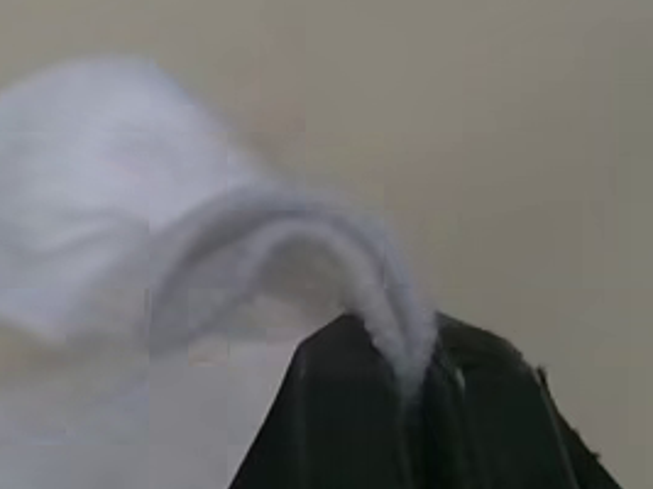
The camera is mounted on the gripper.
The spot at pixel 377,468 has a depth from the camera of 7 cm.
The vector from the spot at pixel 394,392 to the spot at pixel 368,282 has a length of 1 cm.
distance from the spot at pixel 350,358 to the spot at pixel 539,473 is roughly 2 cm
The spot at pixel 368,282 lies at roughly 8 cm from the camera.
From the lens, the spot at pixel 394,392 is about 8 cm away.
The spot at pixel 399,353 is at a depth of 8 cm.
